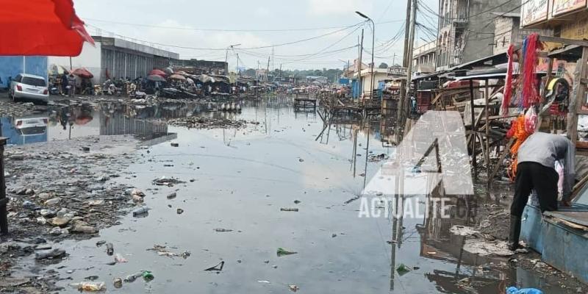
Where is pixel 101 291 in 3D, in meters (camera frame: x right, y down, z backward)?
(-1.75, 1.31, -4.42)

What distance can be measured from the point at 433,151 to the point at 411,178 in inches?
108

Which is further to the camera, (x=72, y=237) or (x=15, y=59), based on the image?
(x=15, y=59)

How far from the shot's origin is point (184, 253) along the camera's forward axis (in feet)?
18.2

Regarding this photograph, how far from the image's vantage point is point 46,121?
1948 centimetres

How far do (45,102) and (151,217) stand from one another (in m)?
23.4

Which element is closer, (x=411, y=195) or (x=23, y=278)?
(x=23, y=278)

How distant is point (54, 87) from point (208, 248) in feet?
112

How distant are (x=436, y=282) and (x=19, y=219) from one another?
17.0 ft

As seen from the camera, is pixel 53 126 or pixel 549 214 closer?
pixel 549 214

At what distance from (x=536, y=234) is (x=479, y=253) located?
2.23 ft

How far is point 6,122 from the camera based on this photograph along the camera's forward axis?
59.4 feet

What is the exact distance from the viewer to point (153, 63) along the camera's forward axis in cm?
5484

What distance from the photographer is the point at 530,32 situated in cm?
2159

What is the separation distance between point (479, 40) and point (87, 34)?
41626mm

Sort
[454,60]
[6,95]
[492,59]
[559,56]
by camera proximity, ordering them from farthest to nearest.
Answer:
1. [454,60]
2. [6,95]
3. [492,59]
4. [559,56]

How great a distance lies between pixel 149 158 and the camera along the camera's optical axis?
1210 centimetres

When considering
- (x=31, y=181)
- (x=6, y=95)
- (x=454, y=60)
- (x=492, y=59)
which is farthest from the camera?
(x=454, y=60)

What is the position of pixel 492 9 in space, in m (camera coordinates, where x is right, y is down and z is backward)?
(16.81, -11.70, -41.50)

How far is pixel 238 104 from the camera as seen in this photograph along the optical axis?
4381cm

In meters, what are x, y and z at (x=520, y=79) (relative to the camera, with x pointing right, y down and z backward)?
(3.27, -0.97, -7.08)

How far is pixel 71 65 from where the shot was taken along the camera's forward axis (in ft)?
136

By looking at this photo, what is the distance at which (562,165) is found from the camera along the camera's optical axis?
555cm
